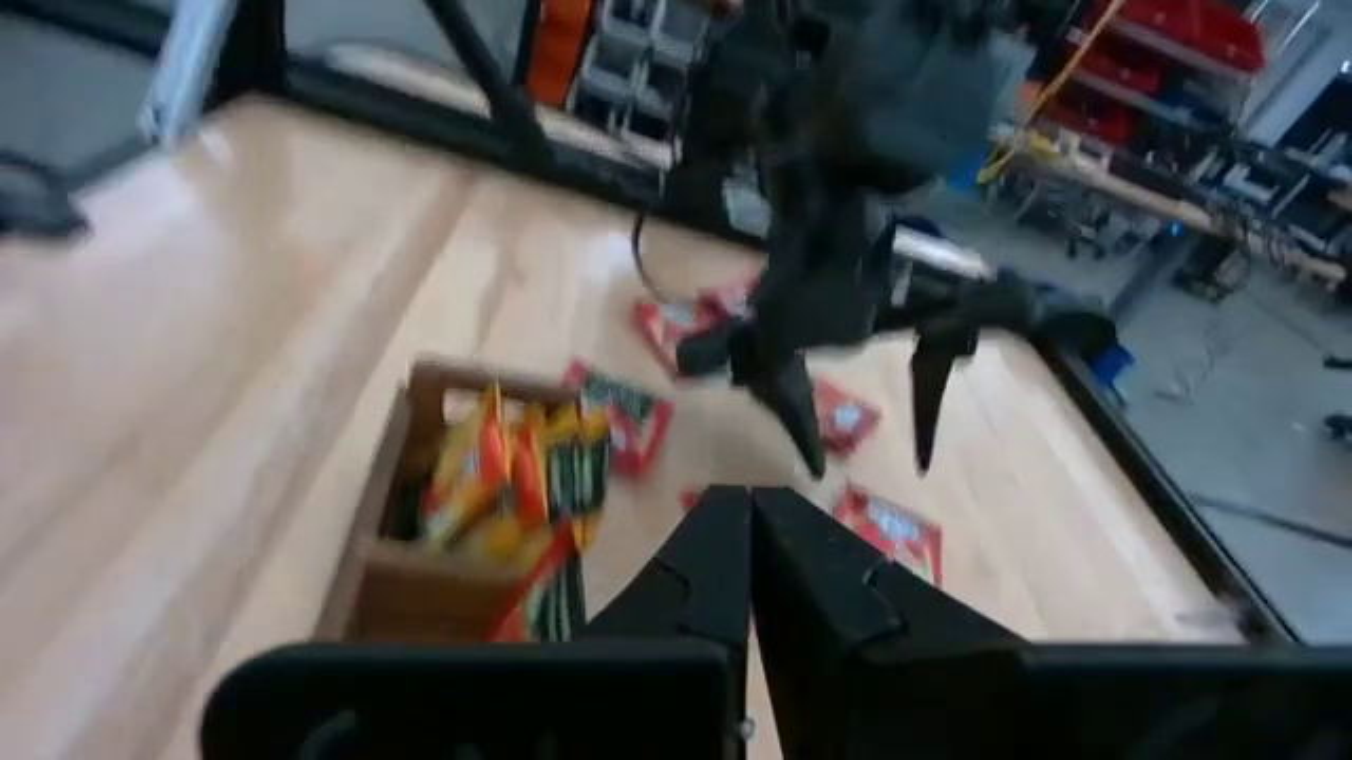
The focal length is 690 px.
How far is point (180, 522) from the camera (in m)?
0.26
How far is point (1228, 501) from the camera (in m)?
2.43
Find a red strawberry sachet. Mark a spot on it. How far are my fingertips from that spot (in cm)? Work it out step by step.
Where the fingertips would meet: at (745, 497), depth ~ 10.9 cm
Red strawberry sachet: at (890, 526), depth ~ 38.3 cm
Forward = object depth - fingertip depth = 38.3 - 10.9 = 27.4 cm
Right of the fingertips ~ 10.8 cm
Down from the fingertips ~ 6.4 cm
Total distance = sqrt(forward**2 + right**2 + down**2) = sqrt(27.4**2 + 10.8**2 + 6.4**2) = 30.1 cm
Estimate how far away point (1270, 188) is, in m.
4.08
